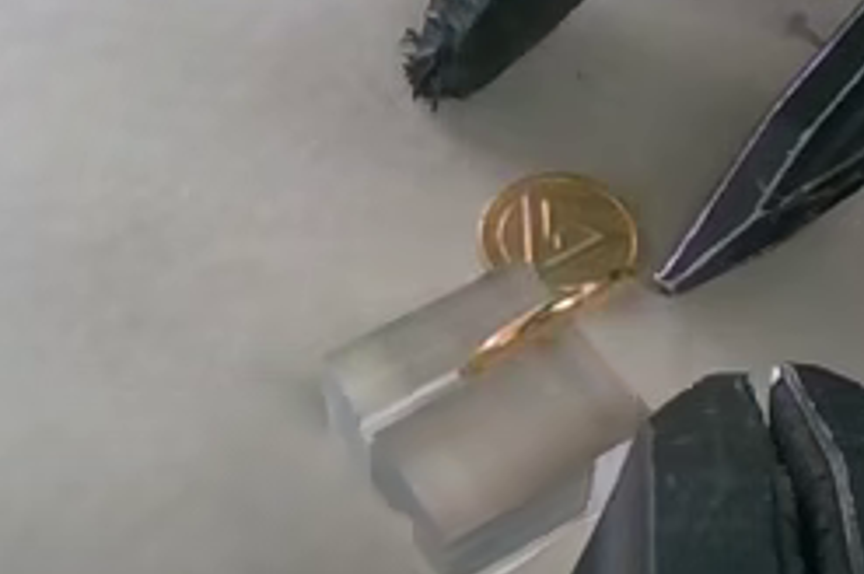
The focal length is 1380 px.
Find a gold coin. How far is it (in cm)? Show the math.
Position in the image: (554, 225)
Edges: (480, 231), (638, 231)
Span in pixels = 638 - 480 = 158 px
Actual span ~ 2.2 cm
Depth = focal length * actual span / span in pixels = 1380 * 2.2 / 158 = 19.2 cm
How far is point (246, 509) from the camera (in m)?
0.17
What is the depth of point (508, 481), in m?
0.15
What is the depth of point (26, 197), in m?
0.19
